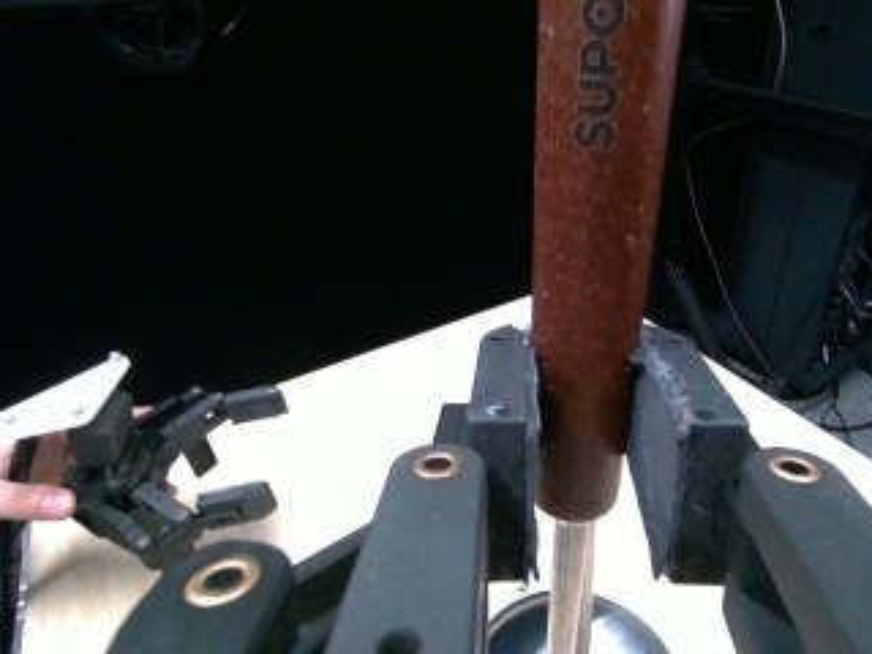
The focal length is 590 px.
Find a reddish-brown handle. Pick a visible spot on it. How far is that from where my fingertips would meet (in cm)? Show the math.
Where the fingertips would meet: at (569, 361), depth ≈ 11.2 cm
Reddish-brown handle: at (609, 39), depth ≈ 6.9 cm
Ahead = object depth - fingertip depth = 6.9 - 11.2 = -4.3 cm
Right of the fingertips ≈ 0.1 cm
Down from the fingertips ≈ -4.0 cm
Straight-line distance = √(ahead² + right² + down²) = √((-4.3)² + 0.1² + (-4.0)²) = 5.9 cm
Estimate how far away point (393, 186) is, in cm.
119.8
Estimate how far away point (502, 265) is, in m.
1.448
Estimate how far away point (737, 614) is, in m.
0.072
